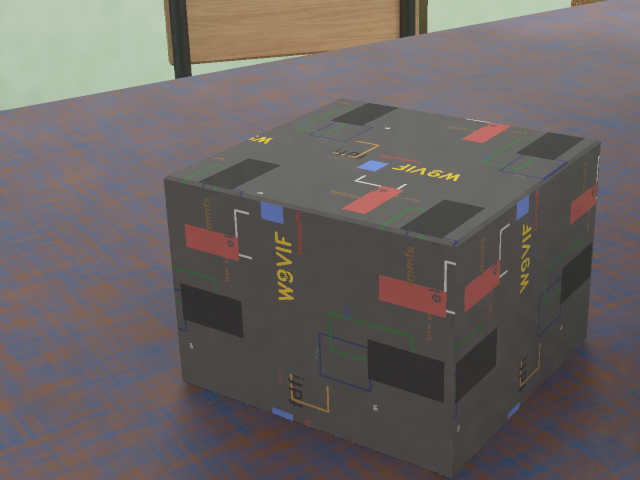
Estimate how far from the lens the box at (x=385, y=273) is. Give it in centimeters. 25.1
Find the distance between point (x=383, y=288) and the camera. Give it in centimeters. 25.3
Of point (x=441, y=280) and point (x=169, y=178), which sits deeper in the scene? point (x=169, y=178)
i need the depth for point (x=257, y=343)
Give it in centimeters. 28.3
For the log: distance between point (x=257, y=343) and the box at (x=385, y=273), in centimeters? 4.9
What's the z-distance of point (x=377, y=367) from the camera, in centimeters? 26.2
